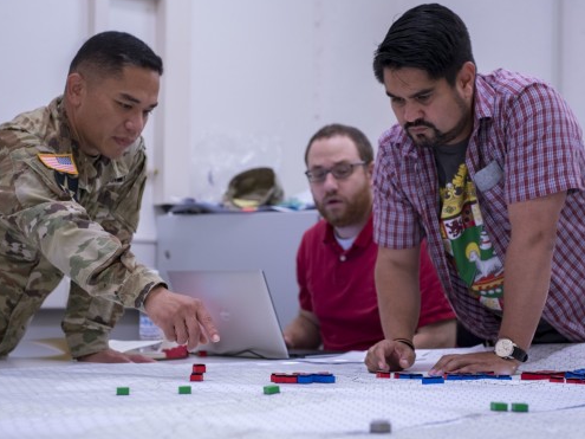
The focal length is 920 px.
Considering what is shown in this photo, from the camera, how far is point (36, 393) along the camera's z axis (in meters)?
1.45

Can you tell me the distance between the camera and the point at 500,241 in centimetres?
193

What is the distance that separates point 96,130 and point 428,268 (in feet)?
3.72

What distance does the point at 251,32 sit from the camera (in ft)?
13.6

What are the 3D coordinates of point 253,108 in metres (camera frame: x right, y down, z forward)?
(-0.18, -0.50, 4.13)

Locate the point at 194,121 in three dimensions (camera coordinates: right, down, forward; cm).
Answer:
(-42, -42, 394)

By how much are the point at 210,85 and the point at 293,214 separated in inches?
35.1

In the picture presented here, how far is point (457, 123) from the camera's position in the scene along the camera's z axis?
1.90 meters

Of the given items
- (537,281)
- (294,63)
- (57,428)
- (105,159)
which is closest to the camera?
(57,428)

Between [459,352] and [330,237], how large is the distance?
33.7 inches

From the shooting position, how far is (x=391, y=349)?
6.30 feet

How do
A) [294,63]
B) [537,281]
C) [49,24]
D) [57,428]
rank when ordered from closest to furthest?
1. [57,428]
2. [537,281]
3. [49,24]
4. [294,63]

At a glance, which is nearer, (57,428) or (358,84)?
(57,428)

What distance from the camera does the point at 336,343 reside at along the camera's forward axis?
9.46 feet

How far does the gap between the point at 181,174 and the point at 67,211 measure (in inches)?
81.6

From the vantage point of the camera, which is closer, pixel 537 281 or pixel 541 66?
pixel 537 281

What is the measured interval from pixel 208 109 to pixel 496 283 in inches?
89.0

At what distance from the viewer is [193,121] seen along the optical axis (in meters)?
3.94

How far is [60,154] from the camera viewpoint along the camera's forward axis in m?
2.01

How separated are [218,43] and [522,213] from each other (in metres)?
2.50

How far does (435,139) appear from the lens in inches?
75.2

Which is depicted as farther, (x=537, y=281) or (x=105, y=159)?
(x=105, y=159)

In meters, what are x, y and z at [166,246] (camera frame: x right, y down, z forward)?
(-0.52, 0.11, 3.78)
